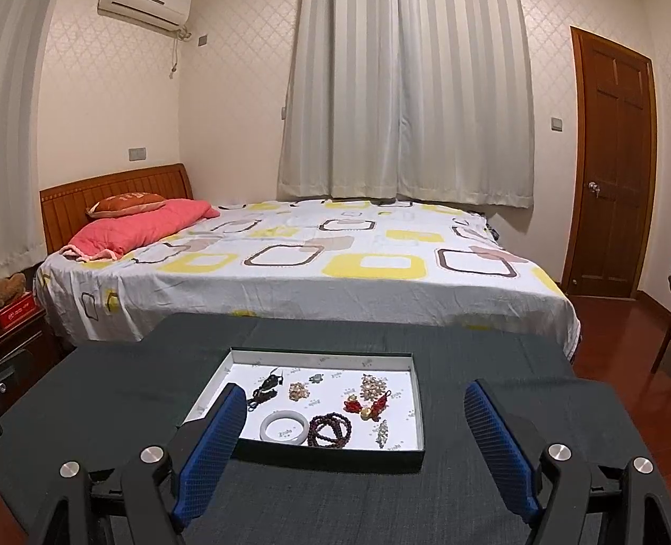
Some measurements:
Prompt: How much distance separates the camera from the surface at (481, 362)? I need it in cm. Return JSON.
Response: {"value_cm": 54}

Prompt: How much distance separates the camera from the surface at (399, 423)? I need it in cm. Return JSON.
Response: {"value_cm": 41}

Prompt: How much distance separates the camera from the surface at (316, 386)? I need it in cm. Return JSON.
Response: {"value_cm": 50}

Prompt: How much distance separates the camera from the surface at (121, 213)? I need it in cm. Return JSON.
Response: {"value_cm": 134}

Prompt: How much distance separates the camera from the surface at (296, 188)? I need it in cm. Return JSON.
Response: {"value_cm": 212}

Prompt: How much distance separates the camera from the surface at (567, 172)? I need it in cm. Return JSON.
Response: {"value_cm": 172}

